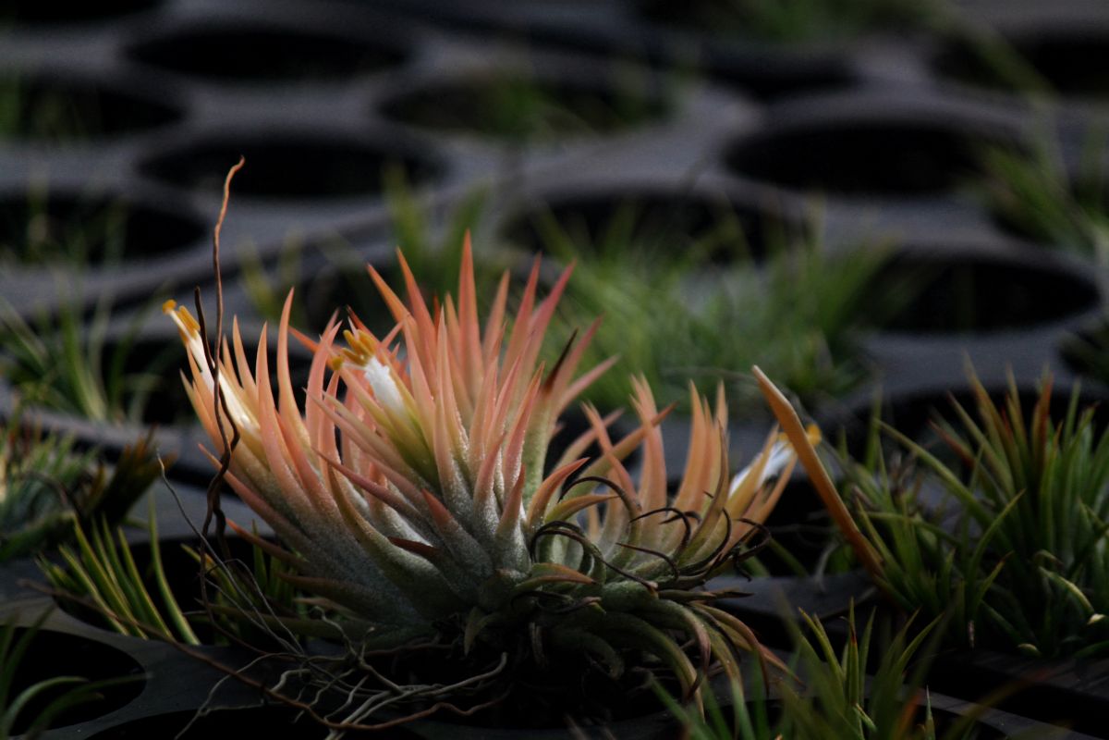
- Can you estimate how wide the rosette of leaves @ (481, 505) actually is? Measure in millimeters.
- 104 millimeters or so.
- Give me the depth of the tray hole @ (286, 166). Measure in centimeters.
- The depth is 75.7 centimeters.
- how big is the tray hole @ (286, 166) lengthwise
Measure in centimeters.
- It measures roughly 8.4 centimeters.
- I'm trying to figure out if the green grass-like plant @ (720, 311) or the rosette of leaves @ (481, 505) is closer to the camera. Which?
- It's the rosette of leaves.
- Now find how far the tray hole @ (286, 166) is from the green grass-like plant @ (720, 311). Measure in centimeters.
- About 21.2 centimeters apart.
